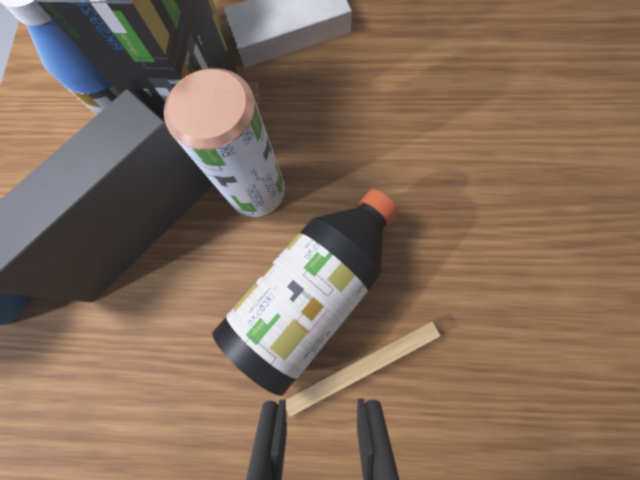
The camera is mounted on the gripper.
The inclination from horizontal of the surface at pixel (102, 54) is 90°.
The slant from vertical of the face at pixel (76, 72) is 24°.
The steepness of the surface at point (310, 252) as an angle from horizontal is 22°.
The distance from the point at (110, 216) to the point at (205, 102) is 119mm.
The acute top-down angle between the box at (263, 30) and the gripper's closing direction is 19°.
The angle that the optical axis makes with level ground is 76°.
